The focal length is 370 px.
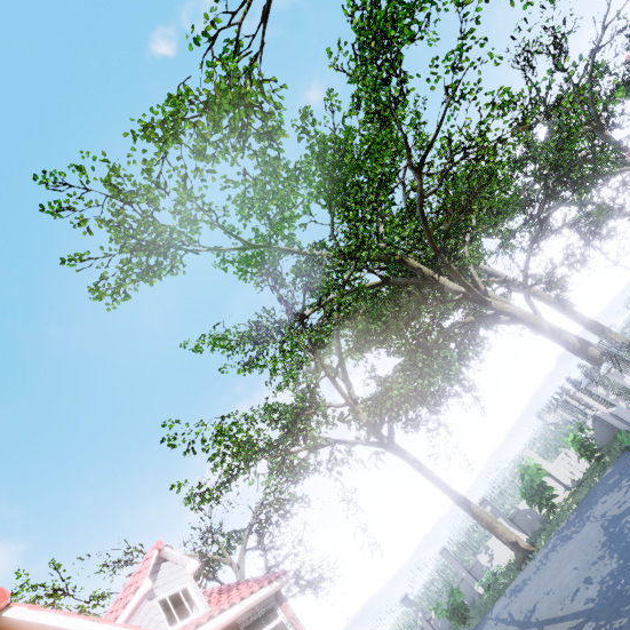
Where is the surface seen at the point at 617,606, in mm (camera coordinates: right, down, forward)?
(5965, 5745, 6980)

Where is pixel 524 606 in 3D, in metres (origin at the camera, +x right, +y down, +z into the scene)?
(6.74, 9.40, 11.41)

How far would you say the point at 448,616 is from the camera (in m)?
15.1

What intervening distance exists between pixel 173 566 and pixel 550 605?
1181 centimetres

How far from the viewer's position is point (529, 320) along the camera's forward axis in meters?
14.1

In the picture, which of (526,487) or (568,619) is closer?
(568,619)

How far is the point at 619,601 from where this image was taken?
706cm

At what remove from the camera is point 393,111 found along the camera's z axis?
11.0 m

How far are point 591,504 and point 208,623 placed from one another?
1354 cm

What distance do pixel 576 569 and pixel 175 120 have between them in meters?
15.3

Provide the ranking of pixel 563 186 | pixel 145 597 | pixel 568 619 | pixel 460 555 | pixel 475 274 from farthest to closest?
pixel 563 186 → pixel 460 555 → pixel 475 274 → pixel 145 597 → pixel 568 619

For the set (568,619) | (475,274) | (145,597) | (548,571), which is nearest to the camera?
(568,619)

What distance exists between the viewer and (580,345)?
42.6 ft

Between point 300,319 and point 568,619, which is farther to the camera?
point 300,319

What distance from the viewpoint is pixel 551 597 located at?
33.0 ft

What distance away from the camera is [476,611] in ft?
52.8

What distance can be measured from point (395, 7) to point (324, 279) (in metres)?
11.0

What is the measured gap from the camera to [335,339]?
2057 cm

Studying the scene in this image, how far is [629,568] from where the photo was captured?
761cm

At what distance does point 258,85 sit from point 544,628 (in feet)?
49.6

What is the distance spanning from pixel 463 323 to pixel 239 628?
14180 millimetres

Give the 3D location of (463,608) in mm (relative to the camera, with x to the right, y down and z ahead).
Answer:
(6461, 12790, 15381)
